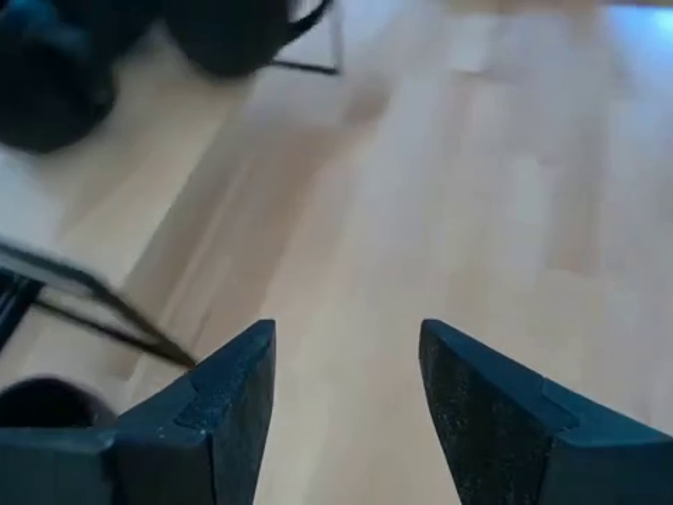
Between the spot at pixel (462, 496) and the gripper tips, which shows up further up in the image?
the gripper tips
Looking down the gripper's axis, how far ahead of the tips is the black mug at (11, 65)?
7.9 in
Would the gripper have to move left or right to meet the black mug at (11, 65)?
left
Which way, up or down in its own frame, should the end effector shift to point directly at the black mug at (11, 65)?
up
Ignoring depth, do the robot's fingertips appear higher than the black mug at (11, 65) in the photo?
no
